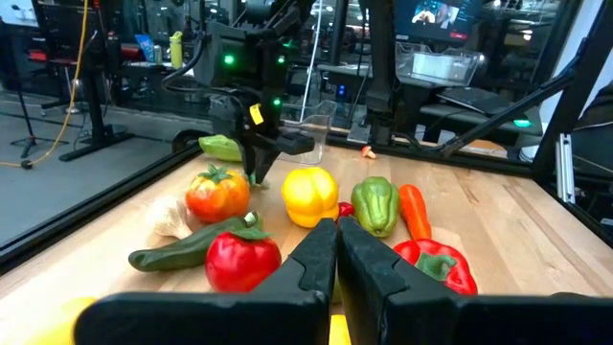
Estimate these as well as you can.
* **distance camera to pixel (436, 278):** 26 cm
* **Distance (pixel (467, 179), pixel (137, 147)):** 299 cm
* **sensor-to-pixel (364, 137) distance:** 79 cm
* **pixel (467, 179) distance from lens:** 66 cm
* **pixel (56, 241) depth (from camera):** 35 cm
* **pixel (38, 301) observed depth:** 28 cm
